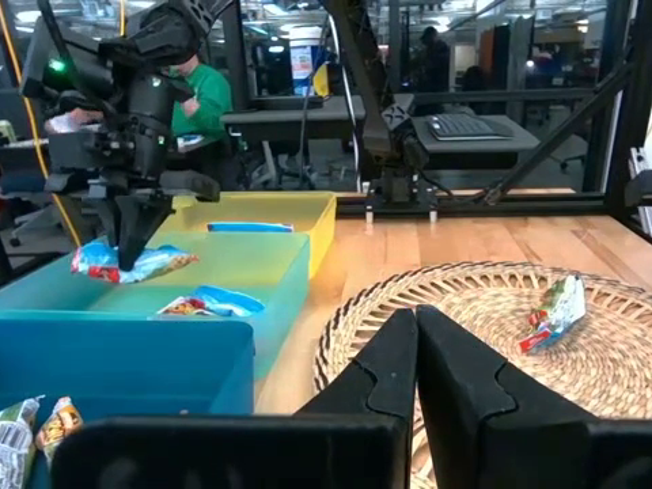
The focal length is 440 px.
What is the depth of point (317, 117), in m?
1.055
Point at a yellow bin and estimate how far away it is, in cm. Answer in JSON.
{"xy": [304, 209], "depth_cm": 70.3}
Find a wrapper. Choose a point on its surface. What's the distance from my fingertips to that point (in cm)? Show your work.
Where the fingertips would meet: at (408, 326), depth ≈ 11.0 cm
Wrapper: at (552, 319), depth ≈ 40.1 cm
Forward = object depth - fingertip depth = 40.1 - 11.0 = 29.1 cm
Right of the fingertips ≈ 15.8 cm
Down from the fingertips ≈ 4.6 cm
Distance = √(forward² + right² + down²) = √(29.1² + 15.8² + 4.6²) = 33.4 cm
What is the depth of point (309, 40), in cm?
136.0
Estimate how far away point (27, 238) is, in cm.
335.2
